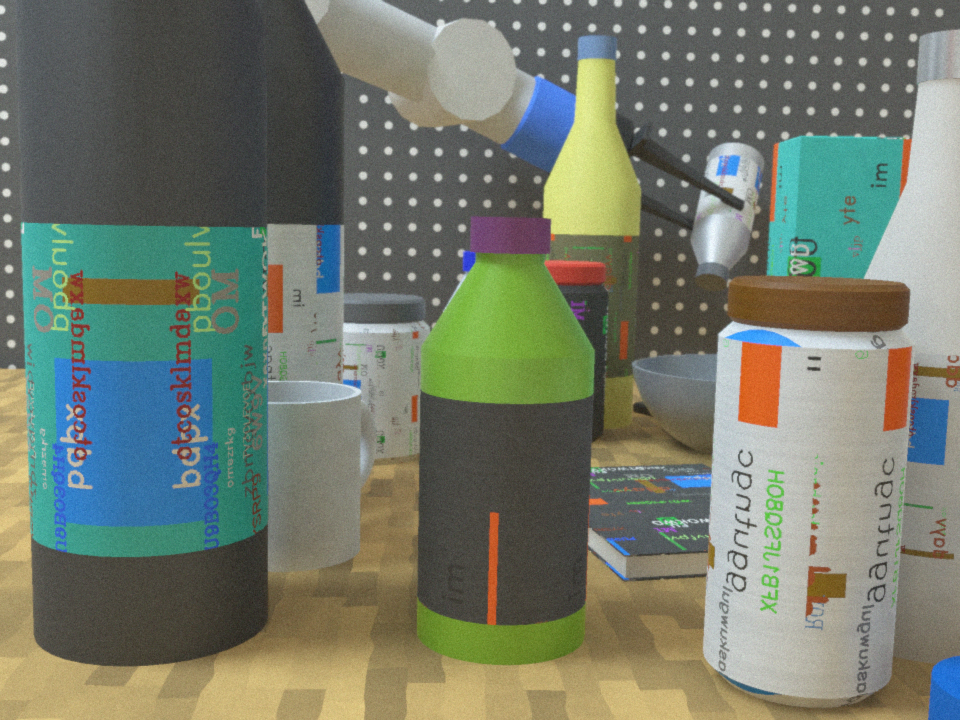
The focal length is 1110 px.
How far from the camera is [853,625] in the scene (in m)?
0.362

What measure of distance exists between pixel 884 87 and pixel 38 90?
96.3cm

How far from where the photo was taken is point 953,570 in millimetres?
406

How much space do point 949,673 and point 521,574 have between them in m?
0.144

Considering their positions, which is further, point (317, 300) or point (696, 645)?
point (317, 300)

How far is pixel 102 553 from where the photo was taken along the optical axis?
0.387 m

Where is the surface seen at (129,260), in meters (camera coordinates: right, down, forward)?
(-0.118, -0.034, 0.374)

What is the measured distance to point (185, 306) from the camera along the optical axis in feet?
1.254

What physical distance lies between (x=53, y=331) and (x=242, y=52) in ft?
0.385

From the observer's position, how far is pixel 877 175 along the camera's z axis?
2.037 feet

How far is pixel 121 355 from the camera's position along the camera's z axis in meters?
0.378

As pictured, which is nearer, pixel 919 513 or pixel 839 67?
pixel 919 513

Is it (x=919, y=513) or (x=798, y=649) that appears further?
(x=919, y=513)

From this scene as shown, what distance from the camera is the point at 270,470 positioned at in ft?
1.619

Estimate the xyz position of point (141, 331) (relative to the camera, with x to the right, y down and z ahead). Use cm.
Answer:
(-11.5, -1.0, 37.8)

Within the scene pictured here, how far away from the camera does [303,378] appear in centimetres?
57.5

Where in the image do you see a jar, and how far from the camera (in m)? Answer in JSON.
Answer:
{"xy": [808, 487], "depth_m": 0.356}

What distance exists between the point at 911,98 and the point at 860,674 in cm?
91.2
